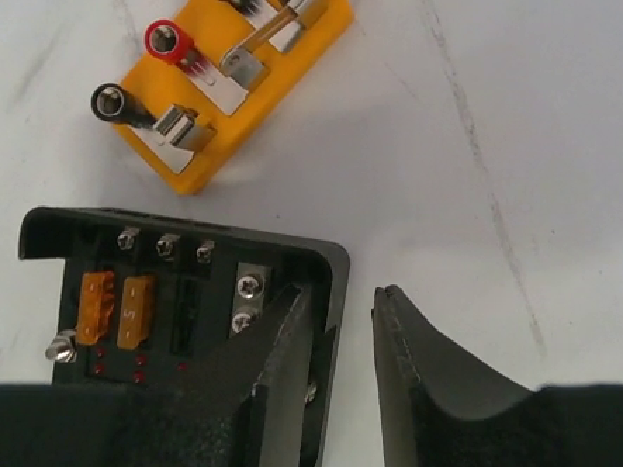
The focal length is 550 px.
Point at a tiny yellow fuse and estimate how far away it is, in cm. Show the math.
Position in the image: (138, 298)
Endpoints: (132, 348), (141, 276)
Size in pixels = √((141 - 132)² + (348 - 276)²) = 73 px
True size ≈ 2.0 cm
Depth = focal length · true size / size in pixels = 550 · 2.0 / 73 = 15.1 cm
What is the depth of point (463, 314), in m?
0.163
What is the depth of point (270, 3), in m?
0.156
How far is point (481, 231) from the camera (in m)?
0.161
